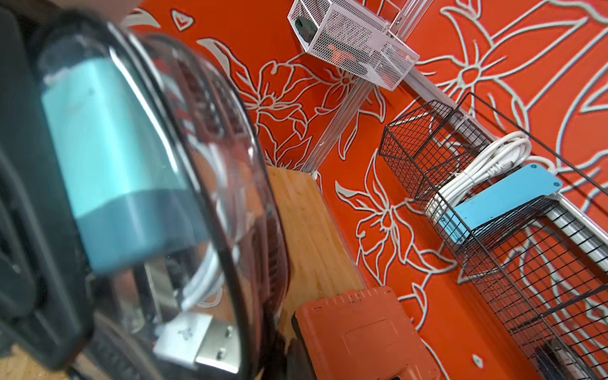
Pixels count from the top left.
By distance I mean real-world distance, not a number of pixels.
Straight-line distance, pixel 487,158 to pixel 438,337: 0.35 m.
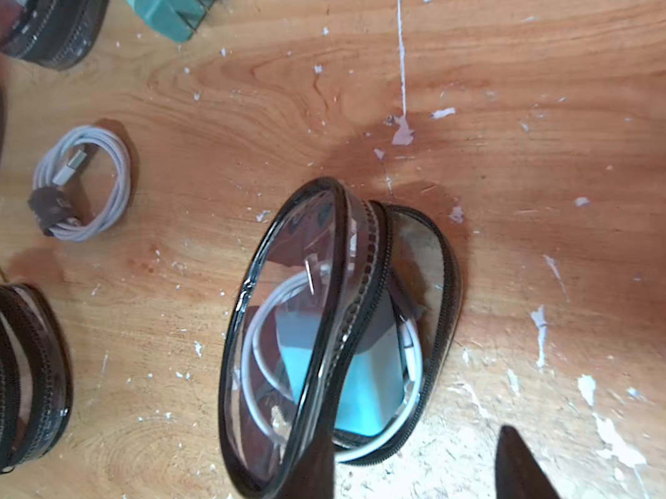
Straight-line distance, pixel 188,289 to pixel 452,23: 0.19 m.
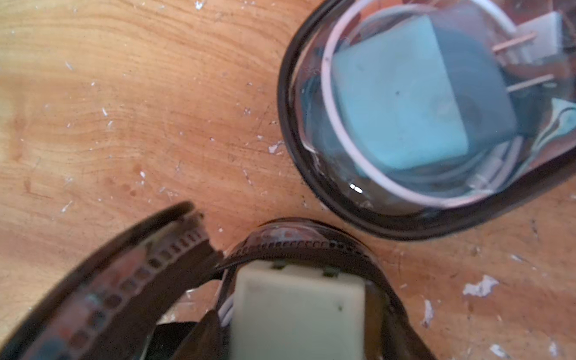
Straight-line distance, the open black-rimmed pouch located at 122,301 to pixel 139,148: 0.10 m.
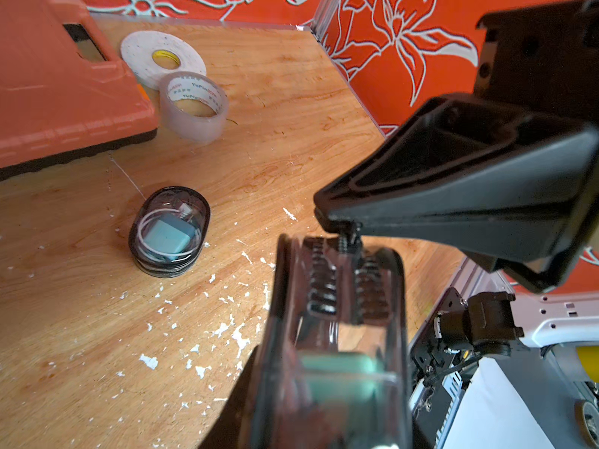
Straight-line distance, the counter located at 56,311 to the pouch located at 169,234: 0.12 m.
